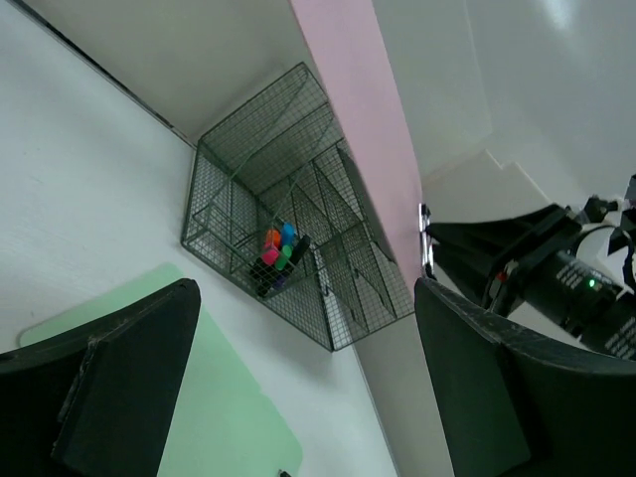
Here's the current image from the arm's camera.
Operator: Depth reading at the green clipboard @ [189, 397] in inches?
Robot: 15.6 in
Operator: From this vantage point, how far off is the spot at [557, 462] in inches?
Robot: 2.6 in
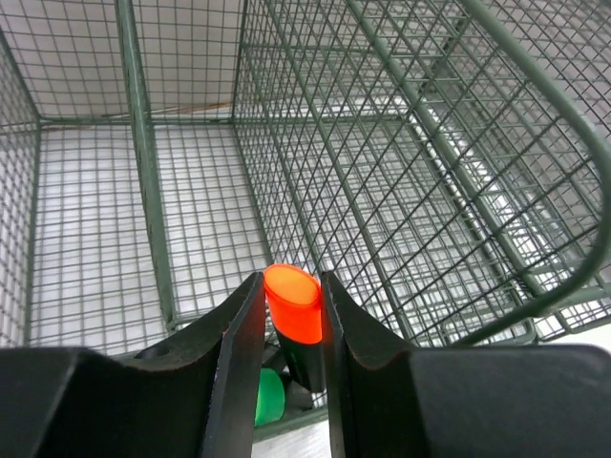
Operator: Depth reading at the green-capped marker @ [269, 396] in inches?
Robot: 6.5 in
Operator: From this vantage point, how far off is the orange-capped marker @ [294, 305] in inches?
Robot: 5.3 in
